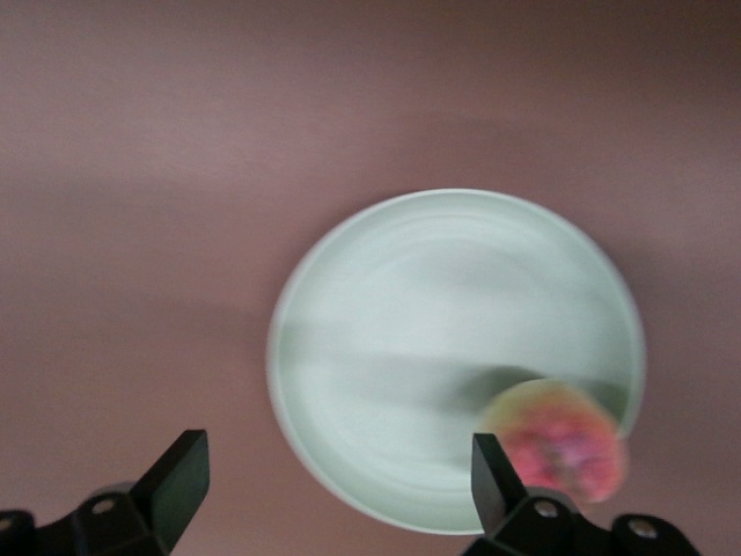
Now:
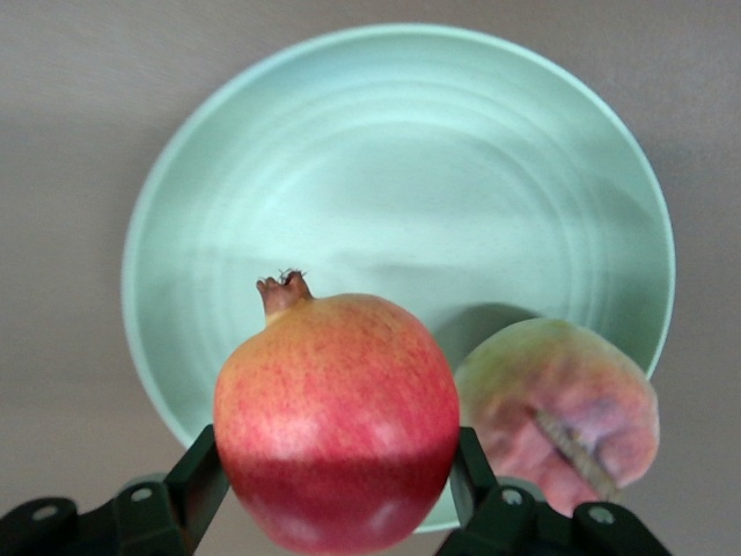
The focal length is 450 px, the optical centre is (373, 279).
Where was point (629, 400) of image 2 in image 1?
[598, 437]
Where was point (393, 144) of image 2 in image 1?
[449, 255]
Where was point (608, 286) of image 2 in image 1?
[595, 362]
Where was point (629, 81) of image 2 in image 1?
[607, 226]
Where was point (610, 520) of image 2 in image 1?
on the gripper
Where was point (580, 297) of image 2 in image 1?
[575, 368]
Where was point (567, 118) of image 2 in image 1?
[564, 248]
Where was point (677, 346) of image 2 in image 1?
[652, 414]
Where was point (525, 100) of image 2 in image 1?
[536, 234]
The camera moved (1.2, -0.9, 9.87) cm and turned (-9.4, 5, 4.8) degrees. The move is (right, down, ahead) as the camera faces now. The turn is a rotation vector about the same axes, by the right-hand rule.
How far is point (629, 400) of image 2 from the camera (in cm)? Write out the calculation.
In image 1: (598, 437)
Lens distortion: small
Without the rotation = (598, 437) rotated by (9.4, -5, -4.8) degrees = (552, 338)
Disparity in x = 552 - 629 = -77 px
Pixels from centre = 552 - 373 = 179 px
Depth = (focal length * move right - pixels from centre * move ahead) / disparity = (450 * 1.2 - 179 * 9.87) / (-77) = (540 - 1766.73) / (-77) = -1226.73 / (-77) = 15.9 cm
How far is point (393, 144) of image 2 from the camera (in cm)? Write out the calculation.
In image 1: (449, 255)
Lens distortion: small
Without the rotation = (449, 255) rotated by (9.4, -5, -4.8) degrees = (405, 176)
Disparity in y = 176 - 144 = 32 px
Pixels from centre = 176 - 279 = -103 px
Depth = (focal length * move down - pixels from centre * move ahead) / disparity = (450 * (-0.9) - (-103) * 9.87) / 32 = (-405 - (-1016.61)) / 32 = 611.61 / 32 = 19.1 cm
